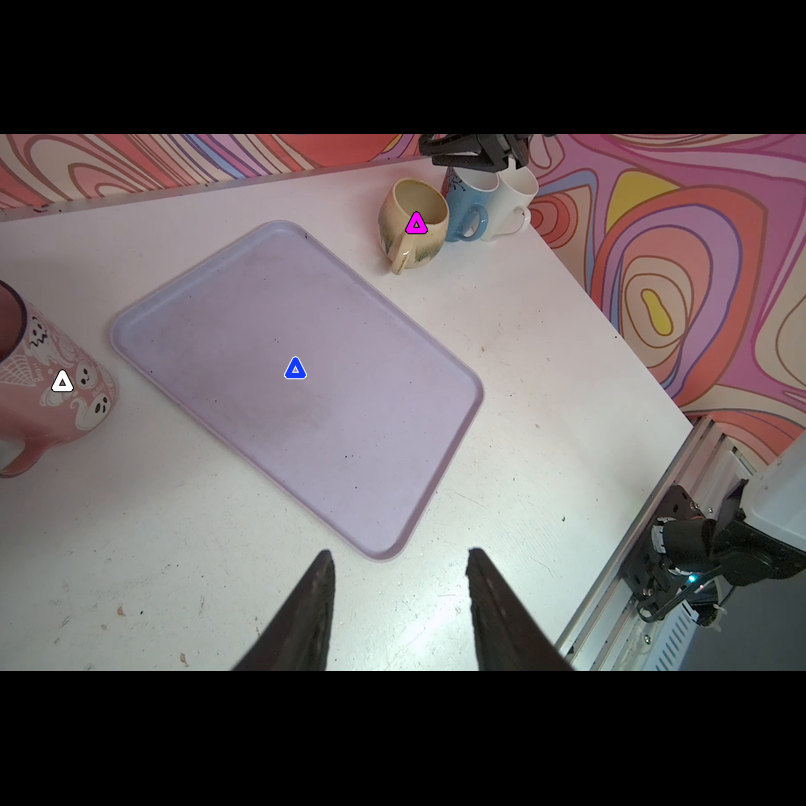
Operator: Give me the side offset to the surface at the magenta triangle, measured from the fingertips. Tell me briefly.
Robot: That's 25 mm to the right.
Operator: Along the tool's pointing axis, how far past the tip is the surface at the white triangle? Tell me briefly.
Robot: Roughly 154 mm.
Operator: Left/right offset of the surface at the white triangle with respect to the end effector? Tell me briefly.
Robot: 258 mm to the left to line up with the surface at the white triangle.
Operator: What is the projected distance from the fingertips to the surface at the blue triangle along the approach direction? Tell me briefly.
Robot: The surface at the blue triangle: 282 mm.
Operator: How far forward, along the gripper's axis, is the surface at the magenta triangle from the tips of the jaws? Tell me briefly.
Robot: I'd say 390 mm.
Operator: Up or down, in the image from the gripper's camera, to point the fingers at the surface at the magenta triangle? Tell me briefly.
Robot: It's up.
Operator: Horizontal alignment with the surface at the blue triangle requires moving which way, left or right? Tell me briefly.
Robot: From what I can see, left.
